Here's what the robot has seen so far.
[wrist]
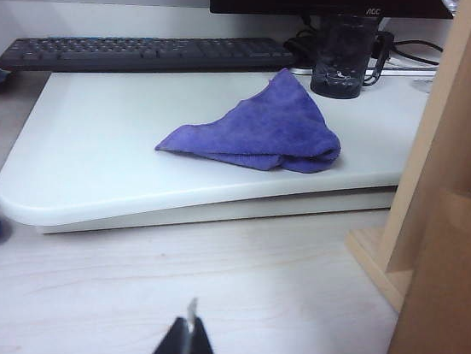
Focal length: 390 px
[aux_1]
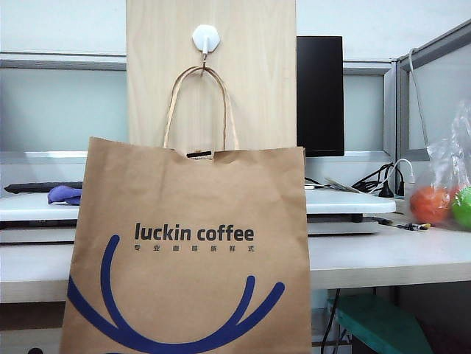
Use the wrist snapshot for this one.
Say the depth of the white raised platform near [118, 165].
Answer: 35.5 cm
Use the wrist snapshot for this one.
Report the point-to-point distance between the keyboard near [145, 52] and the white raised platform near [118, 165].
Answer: 29.4 cm
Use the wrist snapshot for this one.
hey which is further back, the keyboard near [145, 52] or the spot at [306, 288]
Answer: The keyboard near [145, 52]
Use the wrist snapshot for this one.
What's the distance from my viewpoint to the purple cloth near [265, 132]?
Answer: 36.2 cm
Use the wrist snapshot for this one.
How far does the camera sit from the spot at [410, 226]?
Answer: 29.7 cm
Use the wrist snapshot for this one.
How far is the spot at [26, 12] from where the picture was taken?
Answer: 64.6 cm
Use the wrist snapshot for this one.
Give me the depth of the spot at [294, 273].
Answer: 33.2 cm
